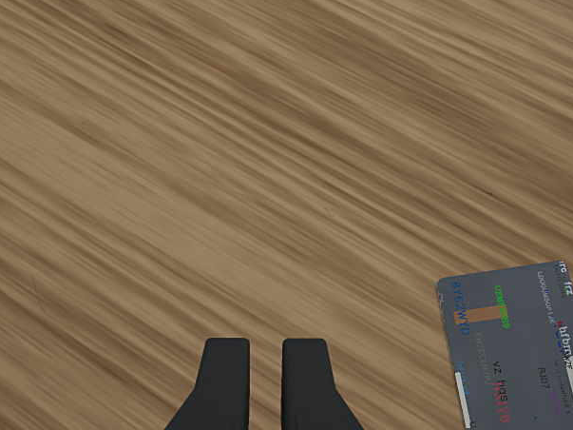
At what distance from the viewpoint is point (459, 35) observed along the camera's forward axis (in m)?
0.244

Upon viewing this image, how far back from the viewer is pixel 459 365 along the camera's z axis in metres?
0.210

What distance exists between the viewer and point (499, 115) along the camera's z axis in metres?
0.234

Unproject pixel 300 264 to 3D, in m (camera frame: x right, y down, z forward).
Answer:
(0.006, 0.022, 0.227)

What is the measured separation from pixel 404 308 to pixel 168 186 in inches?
4.64

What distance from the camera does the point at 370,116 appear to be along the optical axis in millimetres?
239

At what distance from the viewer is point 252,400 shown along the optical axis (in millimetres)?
216

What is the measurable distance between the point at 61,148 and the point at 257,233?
10.4 centimetres

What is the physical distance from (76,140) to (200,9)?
0.088 meters

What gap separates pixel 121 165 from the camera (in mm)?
246

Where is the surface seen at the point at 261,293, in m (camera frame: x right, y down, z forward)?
(-0.011, 0.034, 0.226)

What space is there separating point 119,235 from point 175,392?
74 mm

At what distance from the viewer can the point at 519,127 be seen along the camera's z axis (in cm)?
23.1

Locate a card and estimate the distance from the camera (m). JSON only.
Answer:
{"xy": [523, 358], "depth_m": 0.209}

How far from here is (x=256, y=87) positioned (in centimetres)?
24.8
